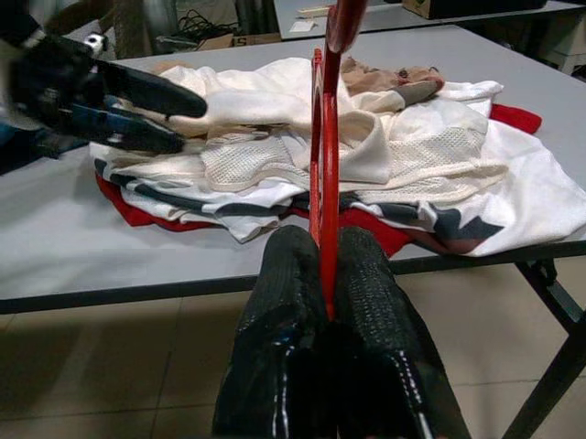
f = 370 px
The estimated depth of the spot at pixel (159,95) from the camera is 11.5 inches.
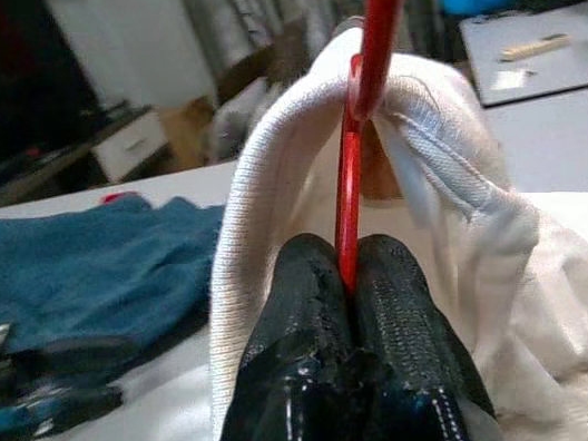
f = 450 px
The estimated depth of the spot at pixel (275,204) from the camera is 4.2 inches.
